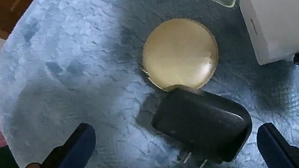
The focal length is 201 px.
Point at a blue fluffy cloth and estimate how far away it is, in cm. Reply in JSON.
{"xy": [95, 7], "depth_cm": 16.9}
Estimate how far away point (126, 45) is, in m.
0.156
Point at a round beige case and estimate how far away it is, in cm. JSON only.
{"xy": [180, 53], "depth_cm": 13.4}
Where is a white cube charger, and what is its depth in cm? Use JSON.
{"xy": [281, 20], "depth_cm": 11.4}
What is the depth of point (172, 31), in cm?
13.7
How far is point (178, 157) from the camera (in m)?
0.135
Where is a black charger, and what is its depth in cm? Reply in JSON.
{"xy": [199, 128], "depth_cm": 11.1}
